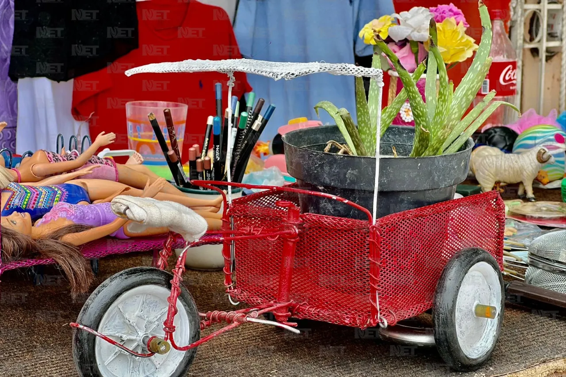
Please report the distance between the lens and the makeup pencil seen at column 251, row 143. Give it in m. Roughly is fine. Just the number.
1.28

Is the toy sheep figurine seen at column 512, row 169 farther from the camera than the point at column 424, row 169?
yes

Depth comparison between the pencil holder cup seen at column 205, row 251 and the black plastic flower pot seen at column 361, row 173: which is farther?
pencil holder cup

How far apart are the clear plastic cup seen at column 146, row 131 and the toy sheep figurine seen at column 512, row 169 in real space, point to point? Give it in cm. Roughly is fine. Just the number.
61

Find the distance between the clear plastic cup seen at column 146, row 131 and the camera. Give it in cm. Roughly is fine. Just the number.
145

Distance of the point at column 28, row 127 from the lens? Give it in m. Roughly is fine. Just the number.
1.50

